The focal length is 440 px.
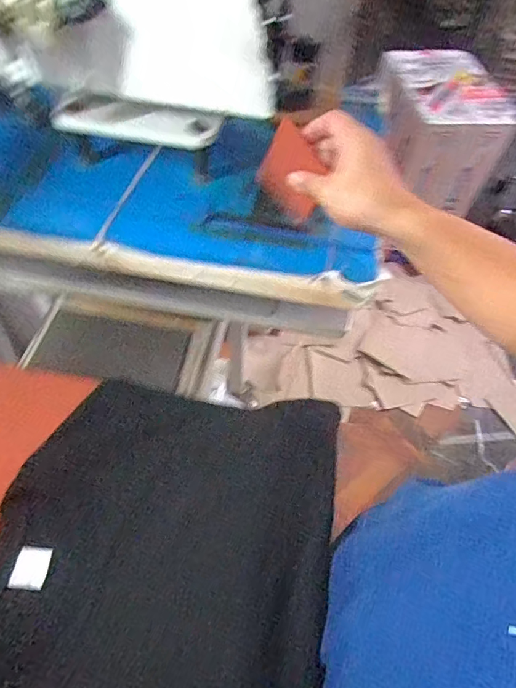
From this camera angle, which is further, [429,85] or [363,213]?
[429,85]

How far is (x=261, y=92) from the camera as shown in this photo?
45.2 cm

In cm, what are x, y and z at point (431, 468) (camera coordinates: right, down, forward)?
(57.3, 40.9, 145.2)

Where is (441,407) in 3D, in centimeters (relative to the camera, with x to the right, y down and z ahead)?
(65.3, 22.5, 157.2)

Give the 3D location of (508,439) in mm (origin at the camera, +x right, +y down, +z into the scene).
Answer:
(870, 333, 1532)

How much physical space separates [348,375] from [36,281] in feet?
3.88

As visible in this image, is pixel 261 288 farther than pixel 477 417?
No

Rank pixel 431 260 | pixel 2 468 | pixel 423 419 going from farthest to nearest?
1. pixel 423 419
2. pixel 2 468
3. pixel 431 260

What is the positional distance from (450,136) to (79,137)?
134.2cm

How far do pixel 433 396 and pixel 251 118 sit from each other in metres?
1.35

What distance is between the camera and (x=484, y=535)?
254 millimetres

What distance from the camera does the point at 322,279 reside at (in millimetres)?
482

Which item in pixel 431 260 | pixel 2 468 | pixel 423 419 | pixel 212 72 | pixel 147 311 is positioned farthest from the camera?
pixel 423 419

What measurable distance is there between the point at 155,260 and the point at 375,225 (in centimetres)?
24.8

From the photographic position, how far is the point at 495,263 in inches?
14.70

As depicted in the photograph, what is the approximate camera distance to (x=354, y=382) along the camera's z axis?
1.60 meters

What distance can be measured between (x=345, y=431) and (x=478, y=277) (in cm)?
119.2

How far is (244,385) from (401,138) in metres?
0.97

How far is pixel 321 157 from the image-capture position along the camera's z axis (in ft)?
1.40

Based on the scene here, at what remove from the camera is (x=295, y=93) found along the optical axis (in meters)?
0.47

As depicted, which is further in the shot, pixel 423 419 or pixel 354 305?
pixel 423 419

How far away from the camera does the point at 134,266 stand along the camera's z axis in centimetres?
51.8

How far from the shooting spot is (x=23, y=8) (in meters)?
0.38
